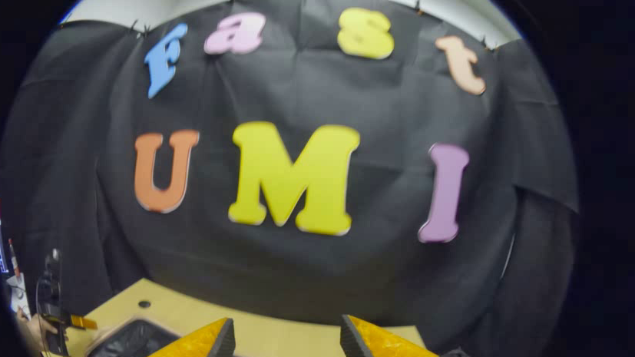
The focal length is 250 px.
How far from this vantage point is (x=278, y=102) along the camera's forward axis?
746mm

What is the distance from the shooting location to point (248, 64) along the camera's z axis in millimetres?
757

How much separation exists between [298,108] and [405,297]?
0.769 metres

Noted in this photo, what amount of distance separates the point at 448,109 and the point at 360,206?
459mm

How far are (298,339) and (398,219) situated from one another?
1.691 feet

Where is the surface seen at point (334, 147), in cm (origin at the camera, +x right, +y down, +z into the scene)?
(5.0, -10.2, 72.5)

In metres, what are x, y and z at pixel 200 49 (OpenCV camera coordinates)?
(-0.418, -0.614, 0.803)

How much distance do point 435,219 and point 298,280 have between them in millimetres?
488

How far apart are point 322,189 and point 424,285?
50.5 cm

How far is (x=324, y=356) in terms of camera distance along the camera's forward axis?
540 millimetres

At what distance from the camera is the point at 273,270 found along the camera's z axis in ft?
2.452

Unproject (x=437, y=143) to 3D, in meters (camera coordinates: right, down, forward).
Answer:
(0.364, -0.138, 0.707)

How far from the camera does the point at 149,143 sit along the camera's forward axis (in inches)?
32.75

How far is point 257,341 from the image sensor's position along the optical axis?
1.901 feet

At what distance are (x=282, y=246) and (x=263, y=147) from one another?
13.74 inches

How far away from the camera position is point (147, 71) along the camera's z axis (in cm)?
84.5

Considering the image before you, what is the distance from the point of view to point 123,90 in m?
0.863

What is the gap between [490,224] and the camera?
0.707 m
